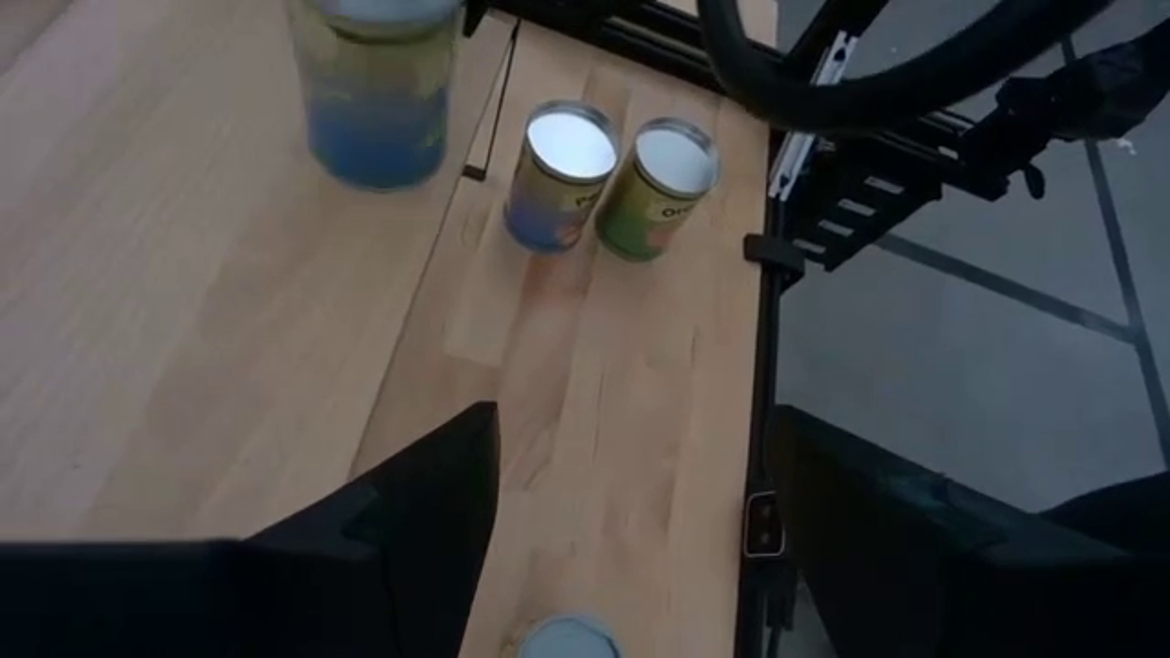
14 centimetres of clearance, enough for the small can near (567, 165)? yes
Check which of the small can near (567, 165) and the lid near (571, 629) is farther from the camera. the small can
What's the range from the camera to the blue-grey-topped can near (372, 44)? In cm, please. 21.9 centimetres
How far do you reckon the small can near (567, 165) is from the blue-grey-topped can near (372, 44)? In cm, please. 19.0 centimetres
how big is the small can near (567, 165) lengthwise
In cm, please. 11.4 centimetres
